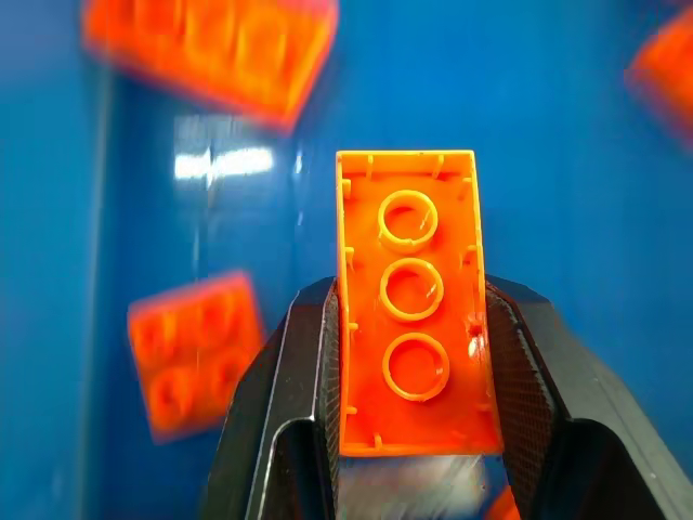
depth from camera for pixel column 334, row 131
Answer in centimetres.
11.9cm.

Looking at this photo, what's the depth of pixel column 204, row 376 (centimetres)?
10.2cm.

Tell me the distance between the camera and pixel column 147, row 83. Answer in centimetres.
11.6cm.

Along the viewing direction, how far away is pixel column 275, row 296 (centimetres)?
11.3cm.

Distance of pixel column 95, row 101 from camera < 23cm? Write 1 for yes and 0 for no.
1

How far back from the lens is pixel column 184, row 262 (centimetres)?
11.3cm.

